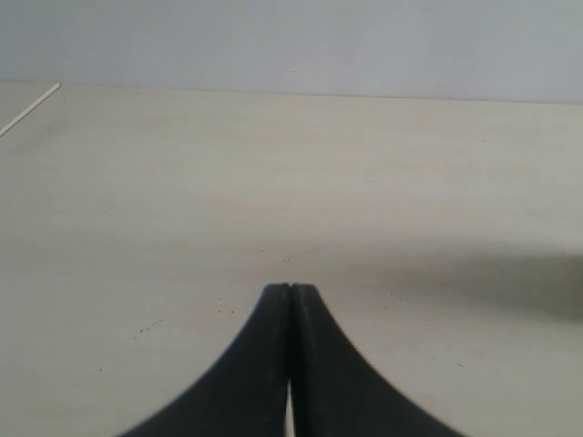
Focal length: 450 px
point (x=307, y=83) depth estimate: 0.66 m
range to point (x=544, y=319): 0.34 m
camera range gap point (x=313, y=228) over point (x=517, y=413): 0.14 m
